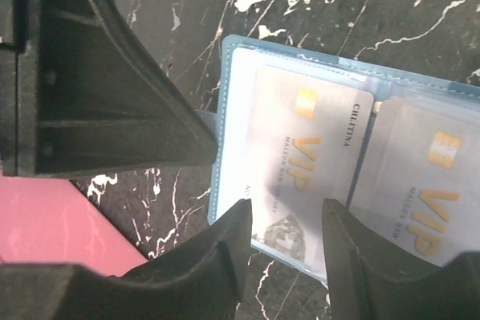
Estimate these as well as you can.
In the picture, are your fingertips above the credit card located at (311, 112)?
Nope.

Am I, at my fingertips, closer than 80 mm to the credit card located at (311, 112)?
Yep.

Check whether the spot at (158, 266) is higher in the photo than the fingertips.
Nope.

